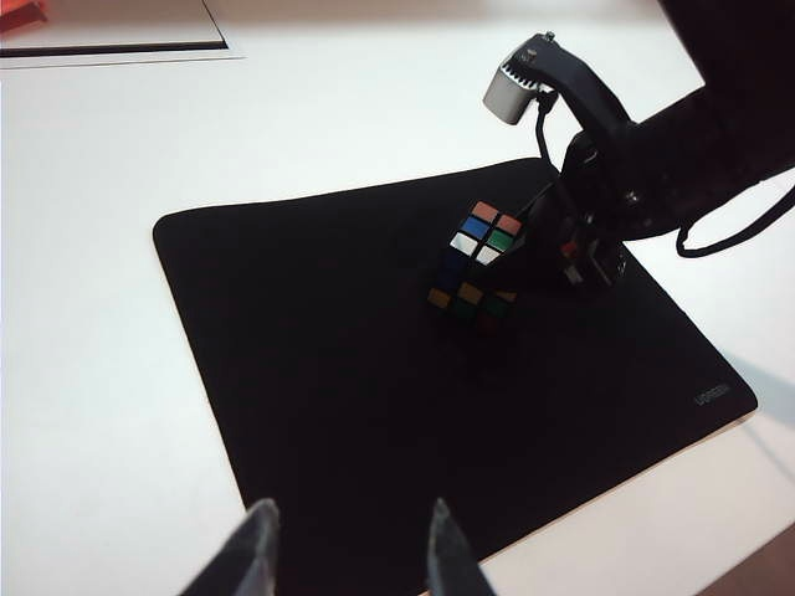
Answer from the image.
### Say whether the cube seen at (476, 263) is less than 50 cm from the pincer tips. Reply YES or NO.
YES

